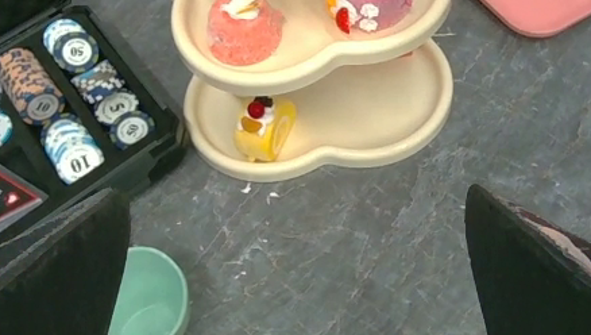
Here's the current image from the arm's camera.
### Estimate depth: point 408,247. Give it in centimetres.
46.9

### Report the point-to-point distance between point 454,324 and point 109,130. Give it in centimetres.
32.7

### Point 19,92 and point 145,270: which of them is farther from the lens?
point 19,92

